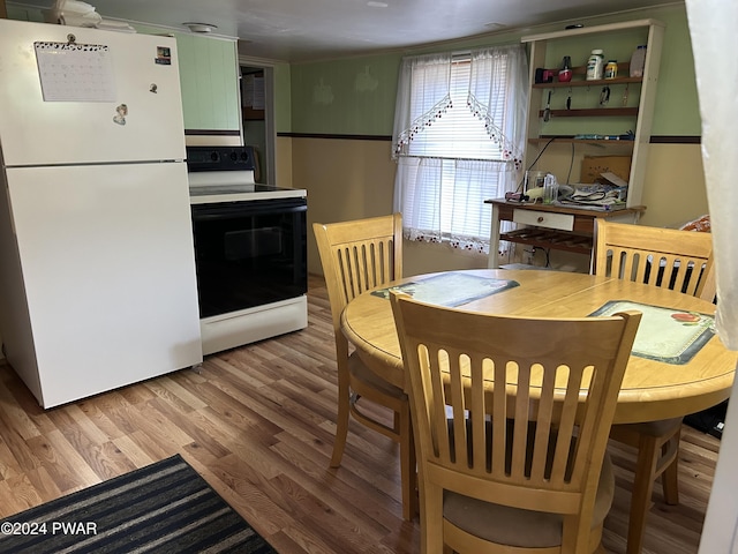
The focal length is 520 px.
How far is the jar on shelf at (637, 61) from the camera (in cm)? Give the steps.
Opposite edges: (640, 45), (635, 77)
True size ≈ 18.2 cm
Size in pixels = √((640 − 635)² + (77 − 45)²) = 32 px
Distance = focal length × true size / size in pixels = 520 × 18.2 / 32 = 295.8 cm
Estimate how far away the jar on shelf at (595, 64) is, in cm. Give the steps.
Opposite edges: (595, 49), (594, 80)
True size ≈ 18.5 cm
Size in pixels = √((595 − 594)² + (80 − 49)²) = 31 px
Distance = focal length × true size / size in pixels = 520 × 18.5 / 31 = 310.3 cm
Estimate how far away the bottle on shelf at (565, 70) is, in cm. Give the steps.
Opposite edges: (565, 56), (564, 82)
True size ≈ 16.0 cm
Size in pixels = √((565 − 564)² + (82 − 56)²) = 26 px
Distance = focal length × true size / size in pixels = 520 × 16.0 / 26 = 320.0 cm
